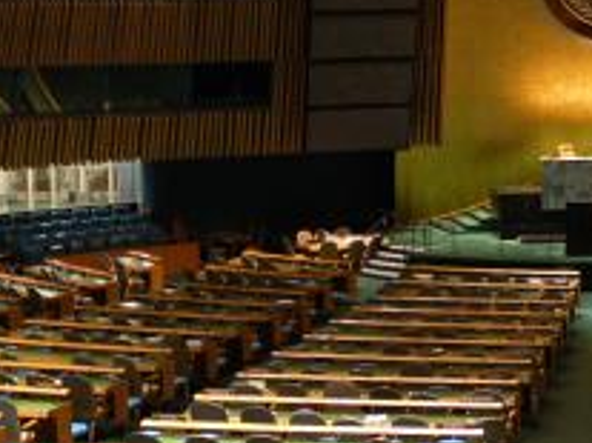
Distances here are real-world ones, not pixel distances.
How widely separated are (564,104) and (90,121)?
9243mm

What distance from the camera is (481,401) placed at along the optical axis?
1555cm

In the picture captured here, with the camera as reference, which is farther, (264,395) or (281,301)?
(281,301)

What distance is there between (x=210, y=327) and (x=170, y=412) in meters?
2.14

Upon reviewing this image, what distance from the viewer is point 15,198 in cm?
3482

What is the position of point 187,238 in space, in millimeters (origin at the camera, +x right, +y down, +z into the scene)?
(-1788, 285, 31411)

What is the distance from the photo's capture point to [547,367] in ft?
61.7

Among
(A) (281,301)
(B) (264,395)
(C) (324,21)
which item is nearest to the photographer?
(B) (264,395)

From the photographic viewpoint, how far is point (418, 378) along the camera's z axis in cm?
1665

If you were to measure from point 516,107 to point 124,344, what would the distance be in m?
14.7

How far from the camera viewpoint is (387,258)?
92.2 feet

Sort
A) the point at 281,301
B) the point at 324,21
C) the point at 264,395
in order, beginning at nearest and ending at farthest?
the point at 264,395 → the point at 281,301 → the point at 324,21

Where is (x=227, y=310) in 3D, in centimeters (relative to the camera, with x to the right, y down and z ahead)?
(-77, 106, 2187)

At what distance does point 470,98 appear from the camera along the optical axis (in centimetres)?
3242

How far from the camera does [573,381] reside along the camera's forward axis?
62.8ft

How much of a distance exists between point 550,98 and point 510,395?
55.4ft

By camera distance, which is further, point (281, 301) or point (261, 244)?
point (261, 244)

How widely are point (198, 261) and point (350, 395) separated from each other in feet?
49.1

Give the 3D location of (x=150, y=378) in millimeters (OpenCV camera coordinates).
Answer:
(-1411, 1573, 18525)

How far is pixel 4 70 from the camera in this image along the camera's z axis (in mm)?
26912

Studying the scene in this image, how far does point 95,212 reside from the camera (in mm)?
33095

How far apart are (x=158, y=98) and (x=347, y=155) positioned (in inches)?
211

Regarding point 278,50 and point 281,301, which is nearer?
point 281,301
